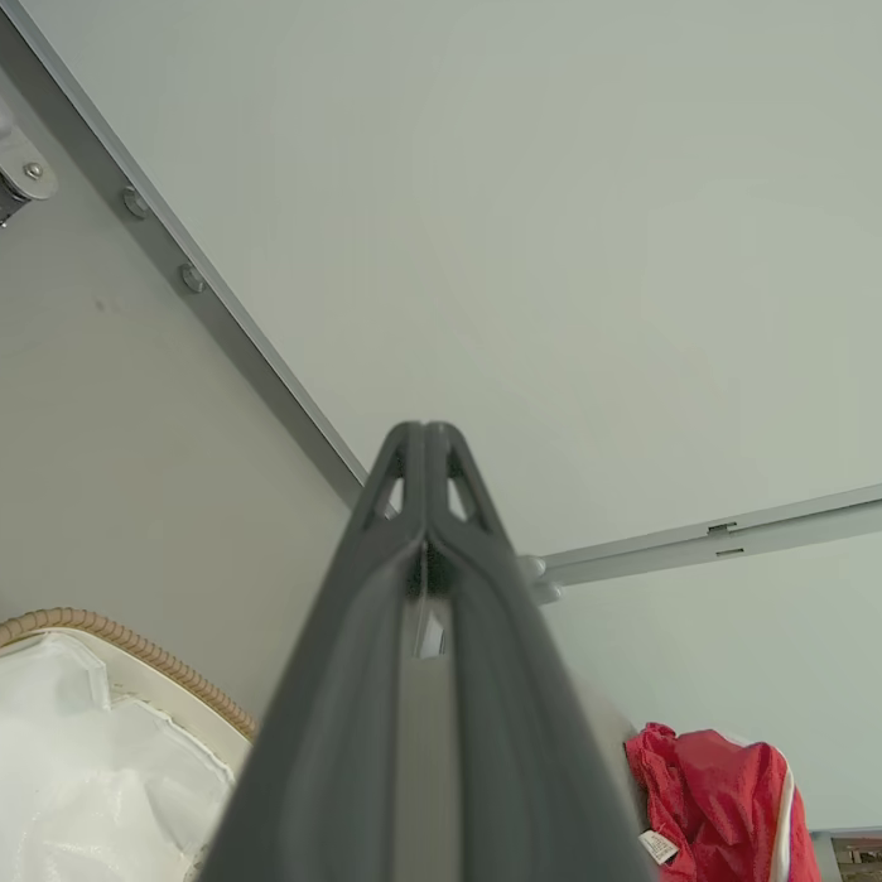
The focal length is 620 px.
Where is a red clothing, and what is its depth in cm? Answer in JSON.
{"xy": [716, 782], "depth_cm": 54.3}
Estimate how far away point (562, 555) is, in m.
0.897
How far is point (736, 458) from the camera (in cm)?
74.3
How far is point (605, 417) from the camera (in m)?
0.736
